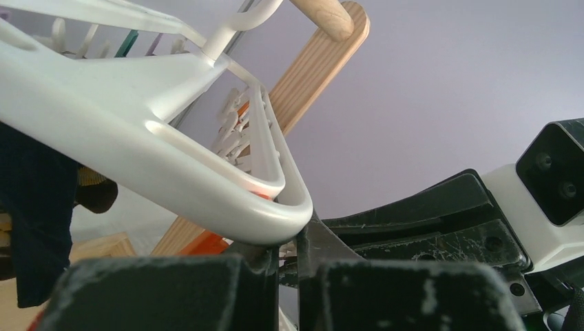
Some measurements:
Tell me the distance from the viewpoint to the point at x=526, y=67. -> Approx. 546 millimeters.
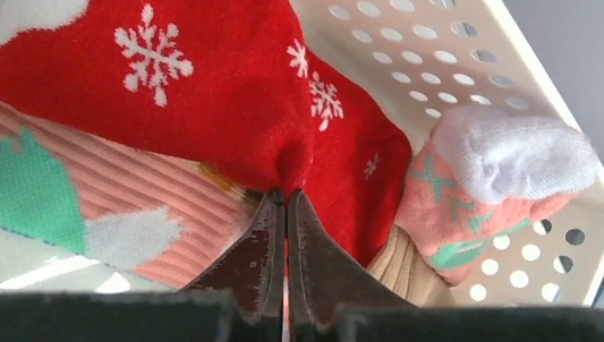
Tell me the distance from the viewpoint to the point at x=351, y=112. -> Approx. 193 millimeters.
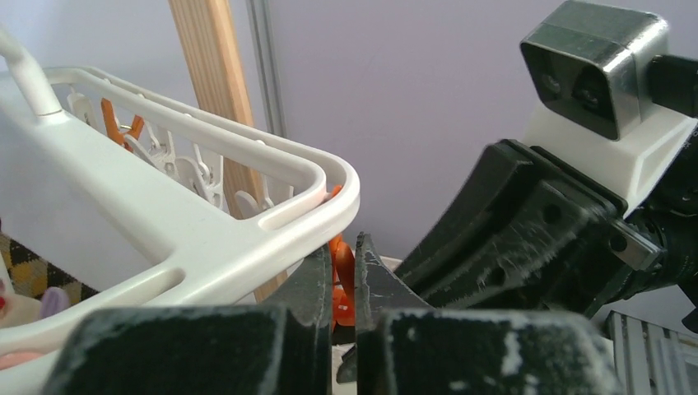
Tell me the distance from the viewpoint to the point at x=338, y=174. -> Approx. 140 millimeters.
